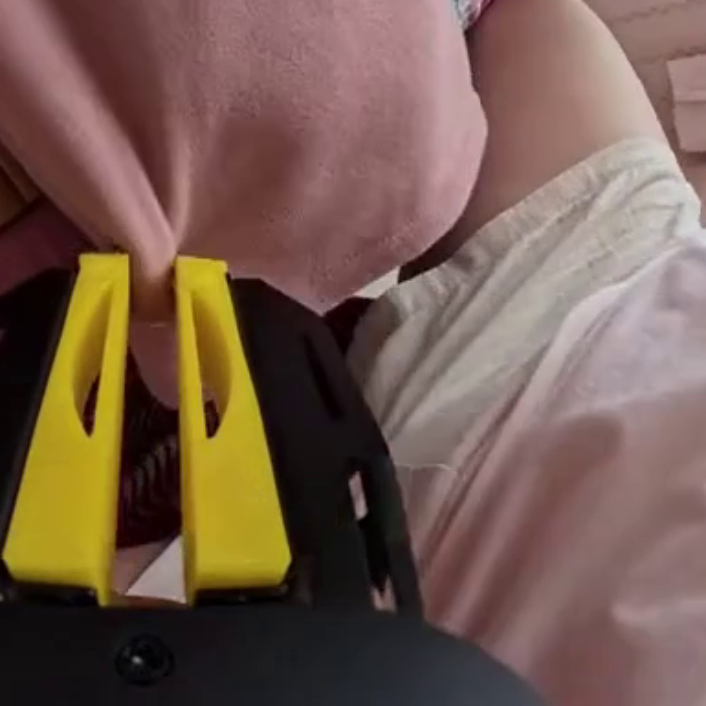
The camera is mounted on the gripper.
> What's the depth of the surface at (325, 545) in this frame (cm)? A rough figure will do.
That's 7 centimetres.
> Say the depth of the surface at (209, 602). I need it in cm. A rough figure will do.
7 centimetres or so.
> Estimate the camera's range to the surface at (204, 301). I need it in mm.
Close to 104 millimetres.
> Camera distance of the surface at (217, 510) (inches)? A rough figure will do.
3 inches, roughly.
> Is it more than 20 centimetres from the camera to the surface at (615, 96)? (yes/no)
Yes.
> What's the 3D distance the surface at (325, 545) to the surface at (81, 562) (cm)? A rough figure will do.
Just about 3 centimetres.
